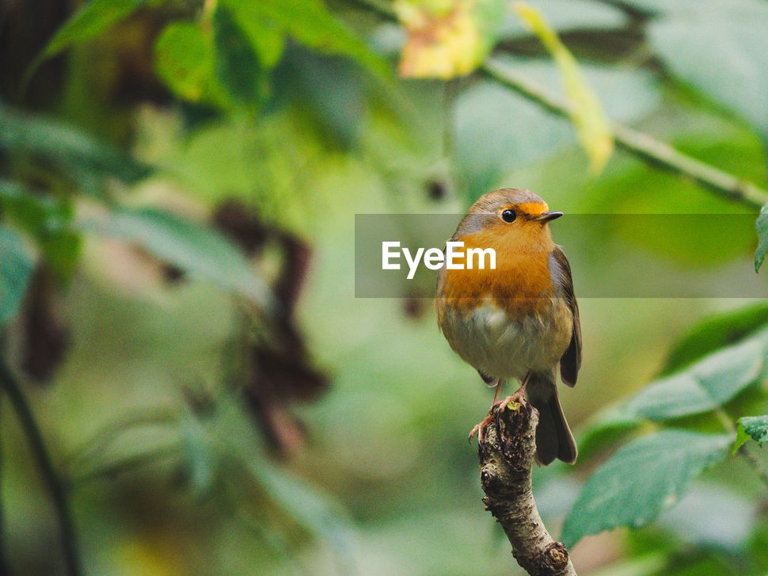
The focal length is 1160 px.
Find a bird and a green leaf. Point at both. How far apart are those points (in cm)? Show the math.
Bird: at (515, 312), depth ≈ 45.6 cm
Green leaf: at (738, 47), depth ≈ 70.3 cm
Gap across the image ≈ 20.2 cm
Depth gap = 70.3 − 45.6 = 24.7 cm
Total distance = √(gap across the image² + depth gap²) = √(20.2² + 24.7²) = 31.9 cm
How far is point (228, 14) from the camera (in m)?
0.617
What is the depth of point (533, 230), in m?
0.471
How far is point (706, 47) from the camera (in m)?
0.705
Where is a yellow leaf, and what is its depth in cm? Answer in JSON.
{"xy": [576, 91], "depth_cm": 65.7}
